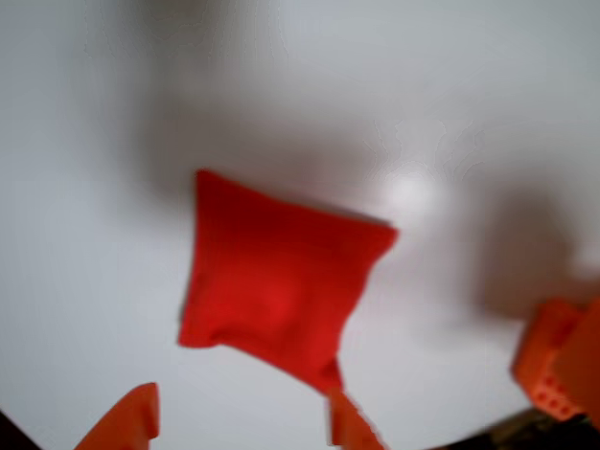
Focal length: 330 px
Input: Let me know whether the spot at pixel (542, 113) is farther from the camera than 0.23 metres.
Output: no
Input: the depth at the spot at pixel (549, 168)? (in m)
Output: Somewhere near 0.163 metres.
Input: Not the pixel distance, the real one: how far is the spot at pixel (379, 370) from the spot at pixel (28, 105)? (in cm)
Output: I get 24.5 centimetres.
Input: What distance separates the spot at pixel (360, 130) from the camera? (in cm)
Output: Approximately 16.2 centimetres.
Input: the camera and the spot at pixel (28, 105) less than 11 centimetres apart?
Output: no
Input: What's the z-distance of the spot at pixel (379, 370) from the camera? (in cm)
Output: It's 21.3 centimetres away.
